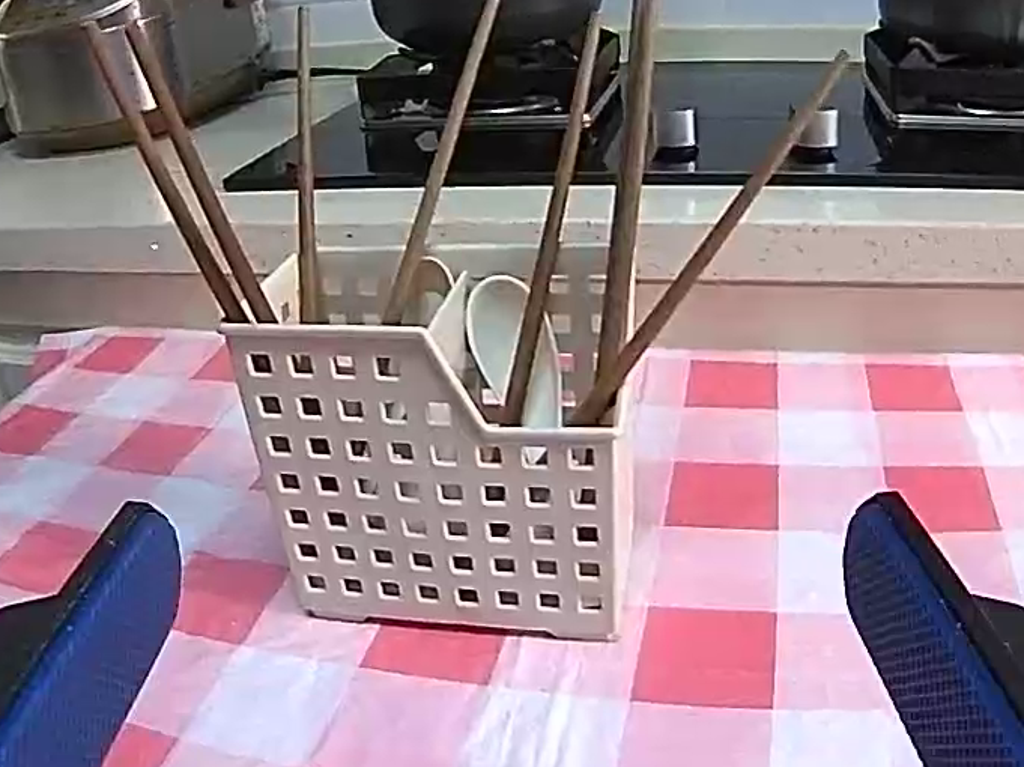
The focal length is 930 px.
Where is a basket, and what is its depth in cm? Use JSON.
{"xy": [414, 507], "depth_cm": 35.2}
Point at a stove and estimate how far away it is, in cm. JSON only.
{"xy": [973, 134], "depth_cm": 69.6}
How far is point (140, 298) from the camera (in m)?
0.698
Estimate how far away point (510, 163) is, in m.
0.694
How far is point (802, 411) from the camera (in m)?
0.521
